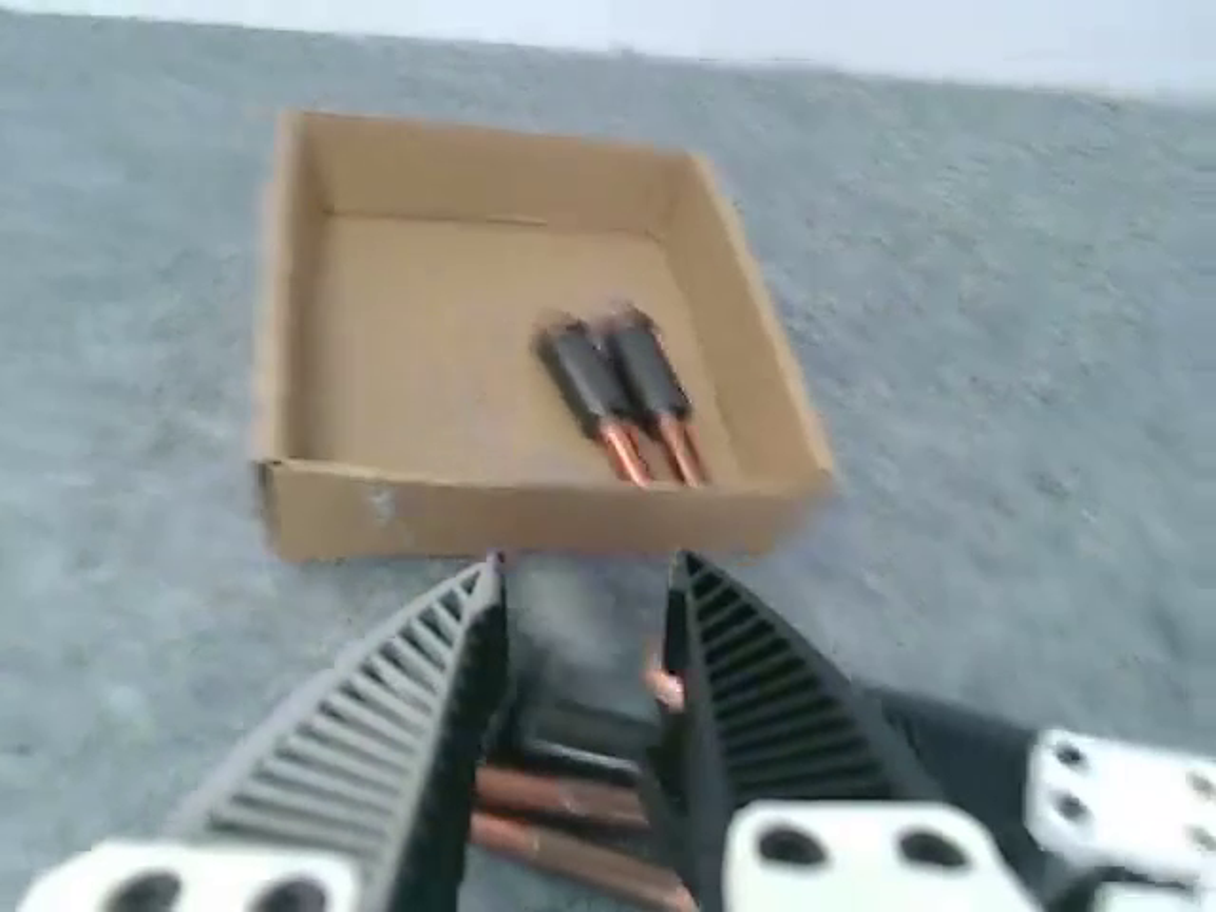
Estimate the box's real width, not how big it looks in the image. I need it in meters. Leave out the unit.
0.149

Who's farther from the camera here, the box or the copper bolt located at (538, 846)?
box

